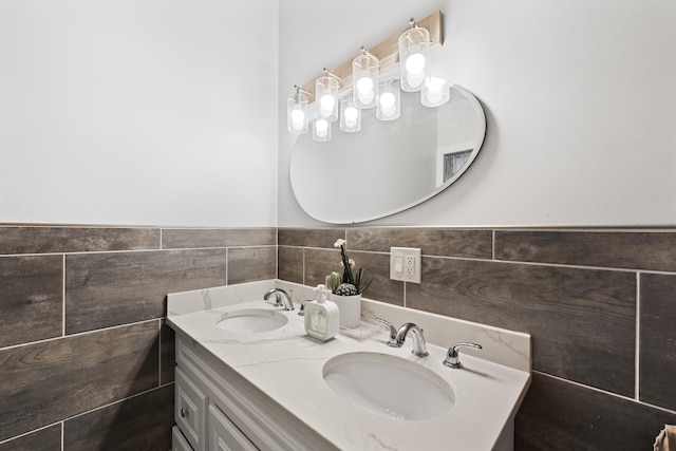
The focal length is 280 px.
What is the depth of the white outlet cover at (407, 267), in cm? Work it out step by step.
Edges: (405, 247), (405, 282)
True span ≈ 12.0 cm
Span in pixels = 282 - 247 = 35 px
Depth = focal length * true span / span in pixels = 280 * 12.0 / 35 = 96.0 cm
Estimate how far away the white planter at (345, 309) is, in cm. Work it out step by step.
Edges: (345, 295), (345, 328)
True span ≈ 11.8 cm
Span in pixels = 328 - 295 = 33 px
Depth = focal length * true span / span in pixels = 280 * 11.8 / 33 = 100.1 cm
